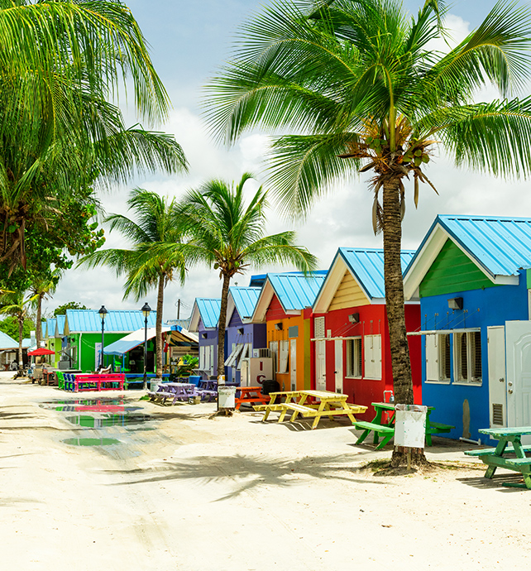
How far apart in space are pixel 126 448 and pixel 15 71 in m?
8.50

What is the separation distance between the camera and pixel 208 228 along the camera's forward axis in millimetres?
20031

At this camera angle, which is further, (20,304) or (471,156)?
(20,304)

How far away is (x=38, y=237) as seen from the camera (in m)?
16.0

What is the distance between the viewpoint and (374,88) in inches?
354

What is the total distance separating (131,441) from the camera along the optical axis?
1356 centimetres

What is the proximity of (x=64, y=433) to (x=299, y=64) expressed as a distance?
33.5 feet

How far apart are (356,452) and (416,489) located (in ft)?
11.3

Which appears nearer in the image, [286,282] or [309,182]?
[309,182]

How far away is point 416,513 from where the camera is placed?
708 cm

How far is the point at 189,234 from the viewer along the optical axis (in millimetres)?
20531

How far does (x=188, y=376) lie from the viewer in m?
32.1

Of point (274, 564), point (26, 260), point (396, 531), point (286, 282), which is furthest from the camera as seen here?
point (286, 282)

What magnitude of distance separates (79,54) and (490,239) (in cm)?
924

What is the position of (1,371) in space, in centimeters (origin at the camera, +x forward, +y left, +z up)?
(6719, 2796, -915)

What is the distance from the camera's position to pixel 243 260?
20906mm

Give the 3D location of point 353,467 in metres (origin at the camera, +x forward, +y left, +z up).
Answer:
(10.14, -1.41, -2.91)

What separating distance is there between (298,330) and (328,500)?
13.8 metres

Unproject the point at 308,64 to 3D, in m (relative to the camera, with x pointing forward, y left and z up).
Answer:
(9.78, -0.66, 3.40)

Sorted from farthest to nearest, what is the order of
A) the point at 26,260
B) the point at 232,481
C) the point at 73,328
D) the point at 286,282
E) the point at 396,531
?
the point at 73,328 > the point at 286,282 > the point at 26,260 > the point at 232,481 > the point at 396,531

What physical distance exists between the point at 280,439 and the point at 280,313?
9.64 metres

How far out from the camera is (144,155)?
13.0m

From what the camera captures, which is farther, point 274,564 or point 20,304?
point 20,304
